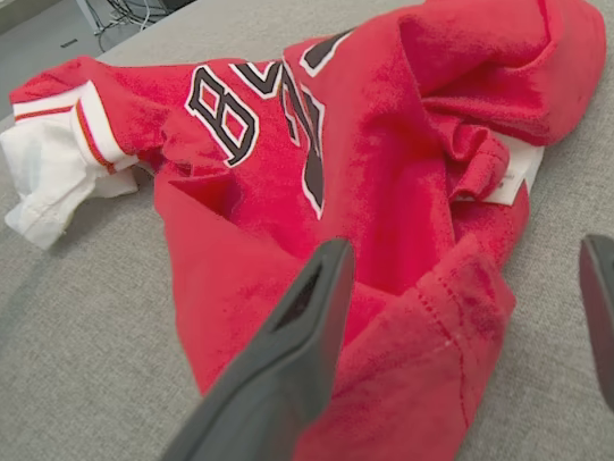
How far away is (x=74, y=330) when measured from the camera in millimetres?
263

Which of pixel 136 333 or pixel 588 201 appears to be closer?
pixel 588 201

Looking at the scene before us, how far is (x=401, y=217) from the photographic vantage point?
0.158m

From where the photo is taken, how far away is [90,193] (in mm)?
299

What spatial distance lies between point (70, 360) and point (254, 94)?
0.135 m

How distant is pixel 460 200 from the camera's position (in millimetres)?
167

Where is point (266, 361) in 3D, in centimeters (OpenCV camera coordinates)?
(-0.5, 1.8, 8.2)

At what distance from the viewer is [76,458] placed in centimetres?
21.9

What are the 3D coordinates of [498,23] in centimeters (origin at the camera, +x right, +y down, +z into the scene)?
(5.9, -6.6, 16.6)

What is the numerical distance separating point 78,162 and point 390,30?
192 mm

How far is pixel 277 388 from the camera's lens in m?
0.079

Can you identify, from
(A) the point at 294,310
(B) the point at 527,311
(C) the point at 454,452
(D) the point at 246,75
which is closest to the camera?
(A) the point at 294,310

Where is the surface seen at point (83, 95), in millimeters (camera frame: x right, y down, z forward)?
(-109, -68, 315)

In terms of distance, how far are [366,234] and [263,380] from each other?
0.258 feet

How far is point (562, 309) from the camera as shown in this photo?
0.154m

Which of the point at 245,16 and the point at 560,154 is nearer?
the point at 560,154

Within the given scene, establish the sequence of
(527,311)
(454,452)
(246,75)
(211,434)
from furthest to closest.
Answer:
1. (246,75)
2. (527,311)
3. (454,452)
4. (211,434)

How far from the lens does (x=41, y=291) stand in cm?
29.3

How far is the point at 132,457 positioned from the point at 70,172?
0.144m

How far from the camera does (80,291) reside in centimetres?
27.7

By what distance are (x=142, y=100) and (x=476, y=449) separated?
0.776 ft

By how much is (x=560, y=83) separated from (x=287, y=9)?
0.321 m

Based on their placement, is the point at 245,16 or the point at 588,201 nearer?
the point at 588,201
